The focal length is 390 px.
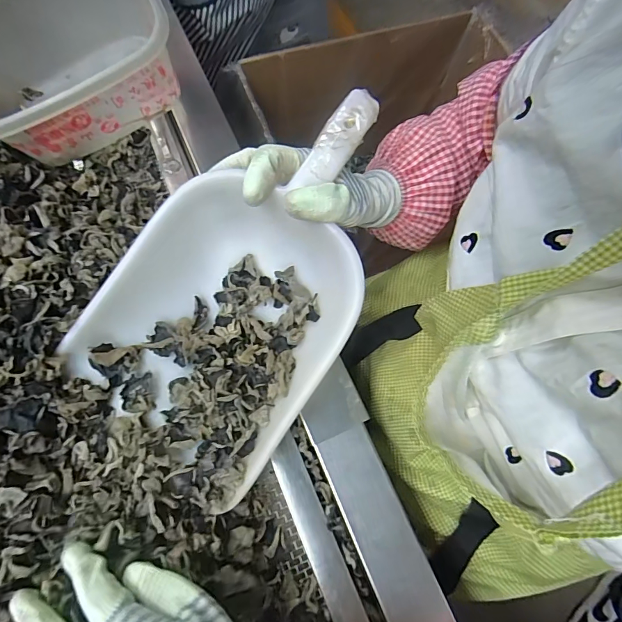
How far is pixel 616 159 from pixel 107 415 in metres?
0.373

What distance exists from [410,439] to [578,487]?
0.145 metres

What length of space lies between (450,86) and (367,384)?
744 mm

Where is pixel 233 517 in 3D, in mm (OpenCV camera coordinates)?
(-62, 162, 318)

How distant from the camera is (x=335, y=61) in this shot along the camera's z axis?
70.1 centimetres

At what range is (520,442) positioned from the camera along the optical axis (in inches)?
9.98

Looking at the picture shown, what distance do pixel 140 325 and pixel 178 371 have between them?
0.168 ft

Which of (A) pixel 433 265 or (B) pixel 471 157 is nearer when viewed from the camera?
(B) pixel 471 157

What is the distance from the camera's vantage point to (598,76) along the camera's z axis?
0.198 metres

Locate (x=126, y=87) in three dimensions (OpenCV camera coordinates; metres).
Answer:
(-0.174, -0.211, 0.356)

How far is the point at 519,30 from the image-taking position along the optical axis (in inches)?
59.33

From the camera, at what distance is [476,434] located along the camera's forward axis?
33.4 centimetres

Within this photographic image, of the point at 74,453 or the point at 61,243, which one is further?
the point at 61,243

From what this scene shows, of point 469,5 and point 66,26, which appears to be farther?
point 469,5

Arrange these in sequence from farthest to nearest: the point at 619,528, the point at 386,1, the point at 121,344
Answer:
the point at 386,1 > the point at 121,344 > the point at 619,528

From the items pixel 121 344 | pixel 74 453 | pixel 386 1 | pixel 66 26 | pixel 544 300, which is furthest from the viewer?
pixel 386 1

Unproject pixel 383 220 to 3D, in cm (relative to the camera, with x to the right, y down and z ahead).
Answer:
(6.8, -8.5, 36.8)

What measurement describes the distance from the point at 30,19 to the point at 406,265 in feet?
1.560

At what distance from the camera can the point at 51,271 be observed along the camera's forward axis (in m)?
0.338

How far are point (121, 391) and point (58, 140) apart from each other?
256 mm

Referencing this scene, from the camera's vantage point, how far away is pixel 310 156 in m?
0.290

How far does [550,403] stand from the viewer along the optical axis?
239 mm

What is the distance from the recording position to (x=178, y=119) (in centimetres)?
43.3
